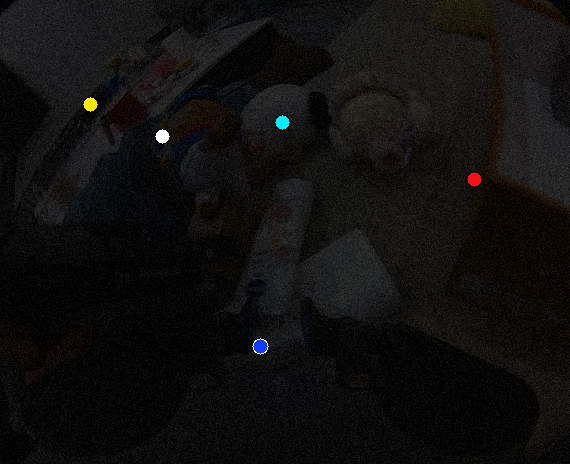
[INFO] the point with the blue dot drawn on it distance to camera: 0.148m.
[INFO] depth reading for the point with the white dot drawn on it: 0.217m.
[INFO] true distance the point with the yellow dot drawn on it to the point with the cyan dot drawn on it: 2.283m.
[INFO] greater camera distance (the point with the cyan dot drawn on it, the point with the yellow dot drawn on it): The point with the yellow dot drawn on it.
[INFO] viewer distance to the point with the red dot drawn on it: 0.168m.
